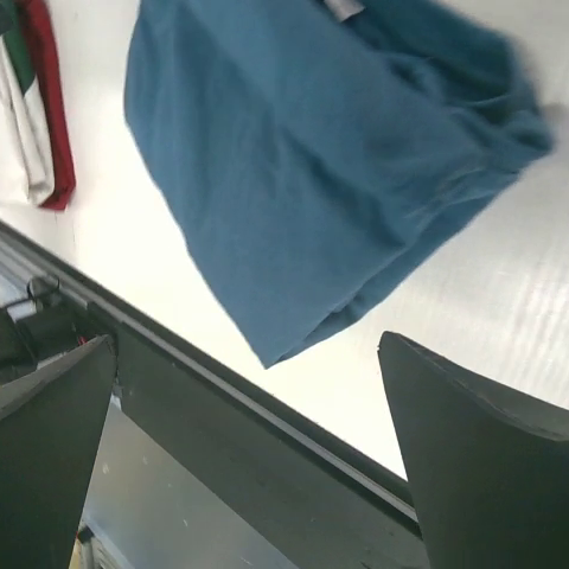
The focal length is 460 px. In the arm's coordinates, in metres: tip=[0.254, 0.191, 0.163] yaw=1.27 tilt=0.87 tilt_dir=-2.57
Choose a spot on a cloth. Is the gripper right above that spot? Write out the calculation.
Cloth: pixel (318, 148)
Going straight down, the gripper lands at: (424, 246)
Error right in the image ≈ -0.061 m
Error up in the image ≈ 0.048 m
Image right, in the arm's axes = (cos(yaw), sin(yaw)) = (cos(1.27), sin(1.27)) = (0.296, 0.955)
Image up, in the arm's axes = (-sin(yaw), cos(yaw)) = (-0.955, 0.296)
Move = error right × image right + error up × image up = -0.061 × (0.296, 0.955) + 0.048 × (-0.955, 0.296) = (-0.064, -0.044) m
Target = tip + move = (0.254, 0.191) + (-0.064, -0.044) = (0.190, 0.147) m
Distance to move = √((-0.064)² + (-0.044)²) = 0.078 m
Lined up (within 0.02 m)? 0.078 ≥ 0.02, so no
